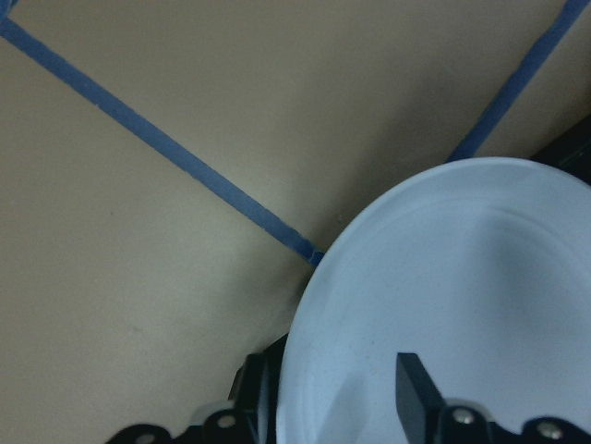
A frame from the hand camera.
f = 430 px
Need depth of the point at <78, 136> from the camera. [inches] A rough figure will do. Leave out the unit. 9
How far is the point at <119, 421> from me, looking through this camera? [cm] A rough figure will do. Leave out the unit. 23
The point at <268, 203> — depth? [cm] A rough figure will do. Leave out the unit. 22
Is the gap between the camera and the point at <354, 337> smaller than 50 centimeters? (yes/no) Yes
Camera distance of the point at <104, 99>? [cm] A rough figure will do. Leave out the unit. 22
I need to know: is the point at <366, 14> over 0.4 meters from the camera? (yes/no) No
